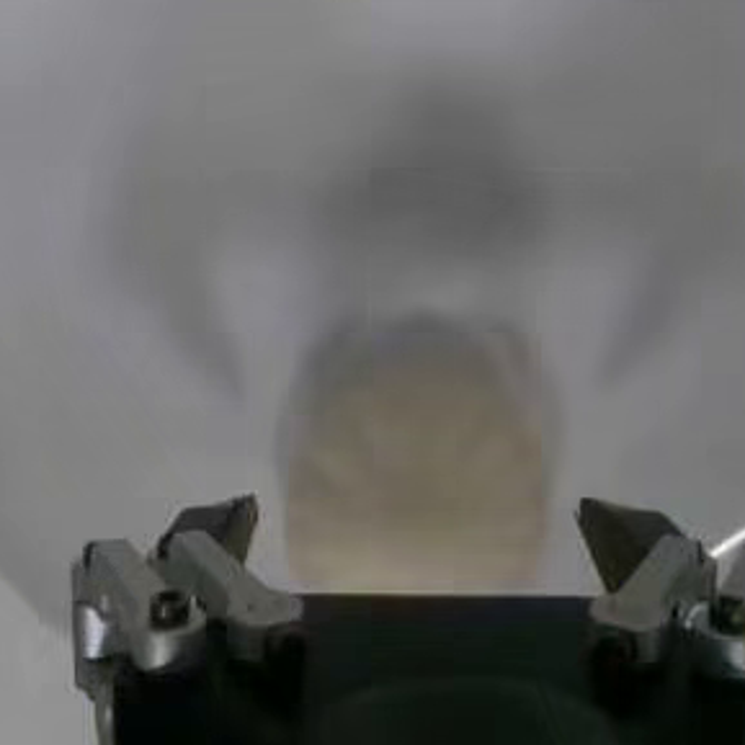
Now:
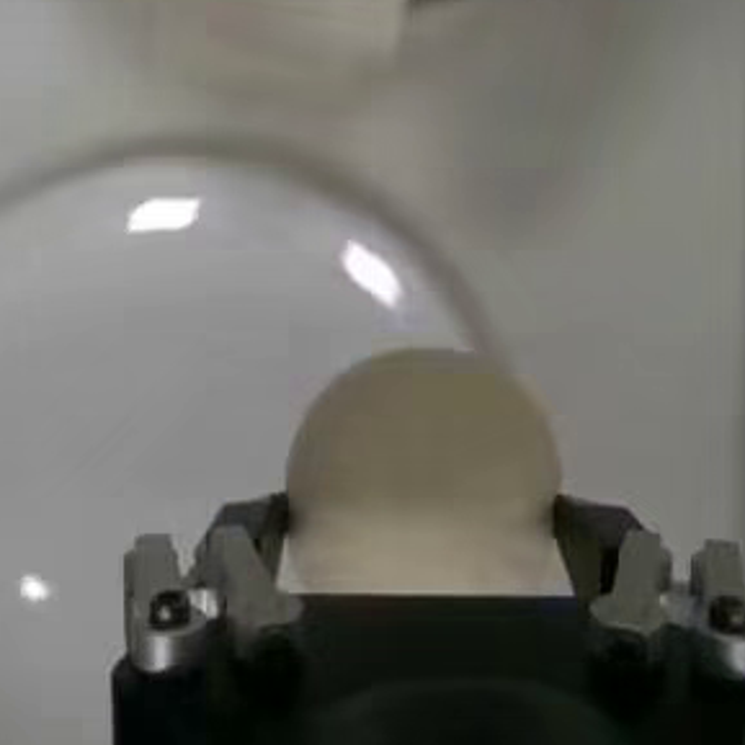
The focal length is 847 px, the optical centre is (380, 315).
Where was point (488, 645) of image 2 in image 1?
on the gripper
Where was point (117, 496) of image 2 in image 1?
[289, 239]
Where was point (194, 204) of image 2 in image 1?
out of view
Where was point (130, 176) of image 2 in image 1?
out of view
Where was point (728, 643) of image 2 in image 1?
on the gripper
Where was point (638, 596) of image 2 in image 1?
on the gripper
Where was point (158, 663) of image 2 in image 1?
on the gripper
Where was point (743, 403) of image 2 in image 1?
out of view
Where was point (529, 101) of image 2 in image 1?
out of view
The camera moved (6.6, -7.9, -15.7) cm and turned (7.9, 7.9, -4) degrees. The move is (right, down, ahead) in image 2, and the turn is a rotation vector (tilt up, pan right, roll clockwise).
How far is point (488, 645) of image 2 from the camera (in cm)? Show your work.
Match in image 1: it moves with the camera, so can't triangulate
Depth ≈ 15.1 cm
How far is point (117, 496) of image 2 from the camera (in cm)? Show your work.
Match in image 1: (289, 239)
Lens distortion: small
Without the rotation = (289, 239) rotated by (-7.9, -7.9, 4) degrees = (170, 345)
Shift in y = 345 - 496 = -151 px
Pixels from centre = 345 - 315 = 30 px
Depth = (focal length · move down - pixels from centre · move ahead) / shift = (847 · (-7.9) - 30 · (-15.7)) / (-151) = (-6691.3 - (-471)) / (-151) = -6220.3 / (-151) = 41.2 cm
